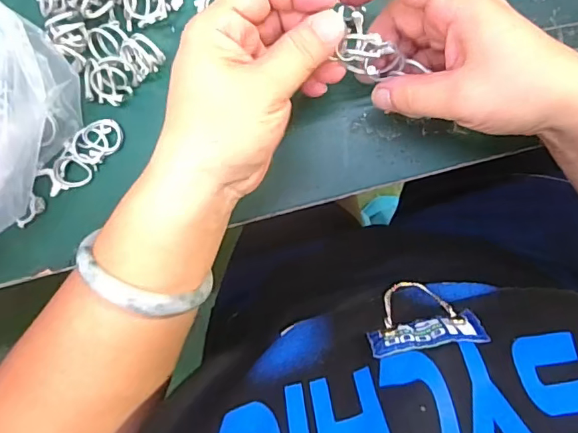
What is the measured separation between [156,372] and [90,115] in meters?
0.162

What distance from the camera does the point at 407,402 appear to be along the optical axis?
0.202 m

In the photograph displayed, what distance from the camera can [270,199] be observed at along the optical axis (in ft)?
1.046

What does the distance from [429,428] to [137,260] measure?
144 millimetres

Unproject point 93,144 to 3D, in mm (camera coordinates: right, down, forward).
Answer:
(-122, -48, 321)

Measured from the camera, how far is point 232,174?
0.756 feet

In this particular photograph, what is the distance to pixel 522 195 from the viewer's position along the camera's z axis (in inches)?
16.24

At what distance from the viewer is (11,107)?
0.268 meters

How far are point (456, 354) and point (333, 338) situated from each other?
0.059 metres

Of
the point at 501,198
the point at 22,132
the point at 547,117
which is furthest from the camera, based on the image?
the point at 501,198

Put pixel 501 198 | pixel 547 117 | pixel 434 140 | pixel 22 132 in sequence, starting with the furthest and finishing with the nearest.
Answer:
1. pixel 501 198
2. pixel 434 140
3. pixel 22 132
4. pixel 547 117

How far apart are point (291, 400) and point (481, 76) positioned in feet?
0.545

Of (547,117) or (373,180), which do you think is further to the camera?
(373,180)

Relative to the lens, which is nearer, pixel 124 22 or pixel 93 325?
pixel 93 325

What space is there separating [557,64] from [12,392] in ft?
0.972

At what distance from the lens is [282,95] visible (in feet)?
0.725

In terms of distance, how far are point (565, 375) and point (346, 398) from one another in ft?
0.292

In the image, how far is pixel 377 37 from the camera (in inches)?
9.49

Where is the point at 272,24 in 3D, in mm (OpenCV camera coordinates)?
(-8, -100, 245)

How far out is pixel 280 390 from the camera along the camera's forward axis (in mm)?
223

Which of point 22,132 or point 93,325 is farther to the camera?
point 22,132

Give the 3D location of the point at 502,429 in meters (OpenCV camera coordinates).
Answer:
(0.082, 0.079, 0.192)

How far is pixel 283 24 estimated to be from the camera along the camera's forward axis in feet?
0.810
